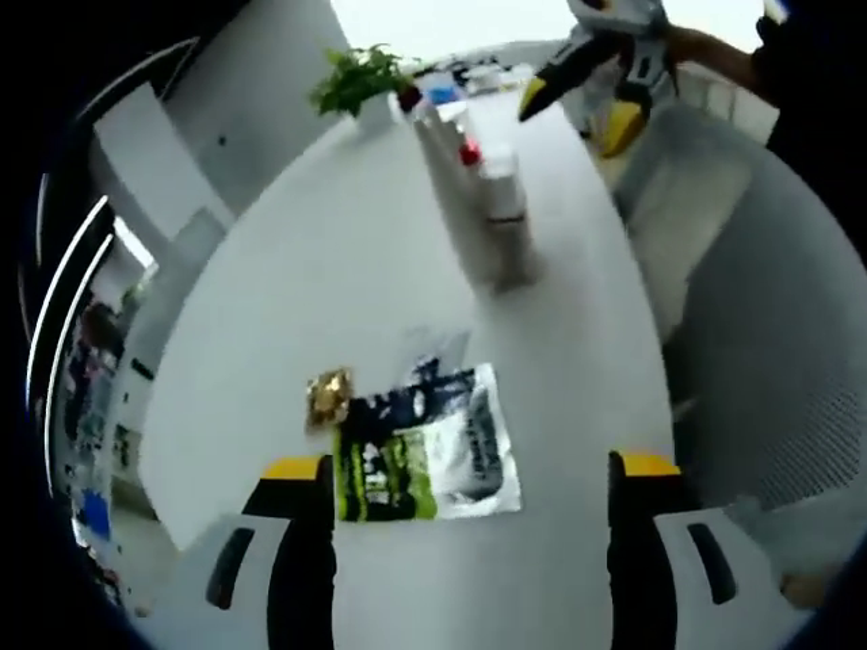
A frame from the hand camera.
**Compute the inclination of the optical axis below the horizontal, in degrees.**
About 51 degrees.

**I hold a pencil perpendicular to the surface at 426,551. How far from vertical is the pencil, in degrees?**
About 0 degrees.

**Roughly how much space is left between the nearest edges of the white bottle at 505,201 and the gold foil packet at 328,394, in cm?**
About 16.3cm.

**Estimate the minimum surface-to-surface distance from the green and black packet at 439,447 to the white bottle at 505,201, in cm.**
About 7.2cm.

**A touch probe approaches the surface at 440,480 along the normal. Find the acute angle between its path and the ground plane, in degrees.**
About 87 degrees.

